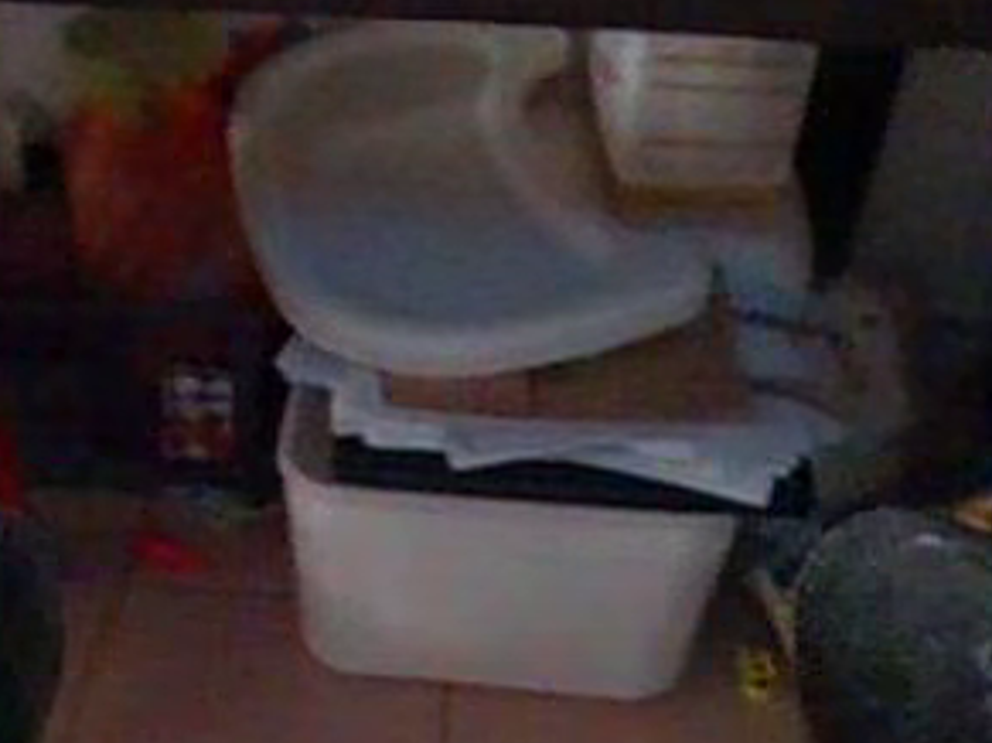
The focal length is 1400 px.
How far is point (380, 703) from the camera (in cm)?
102.9
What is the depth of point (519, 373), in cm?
90.2
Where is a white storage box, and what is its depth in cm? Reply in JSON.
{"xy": [441, 587], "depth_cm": 95.8}
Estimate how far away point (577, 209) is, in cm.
97.8
